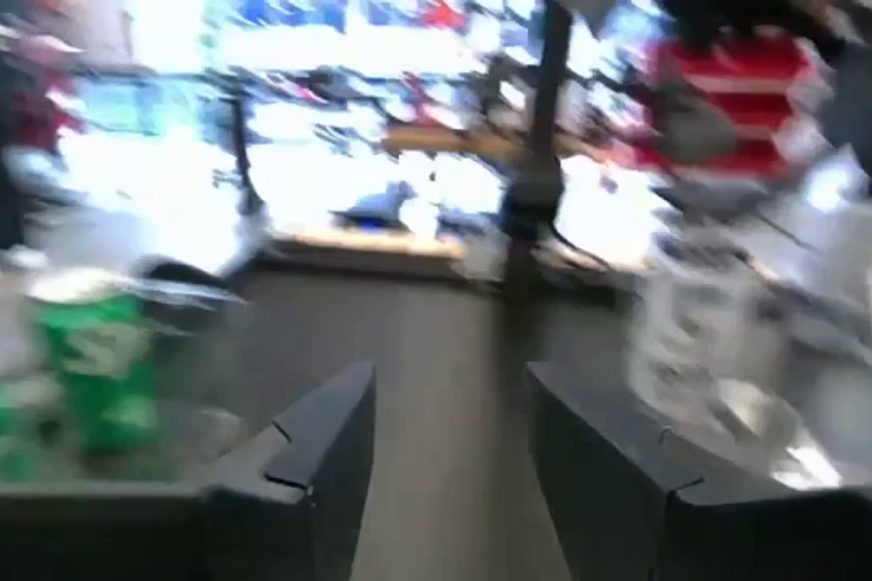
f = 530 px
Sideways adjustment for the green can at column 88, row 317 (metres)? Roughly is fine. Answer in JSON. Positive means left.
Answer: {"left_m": 0.22}
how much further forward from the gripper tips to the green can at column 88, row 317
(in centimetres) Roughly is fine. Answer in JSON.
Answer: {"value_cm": 22}
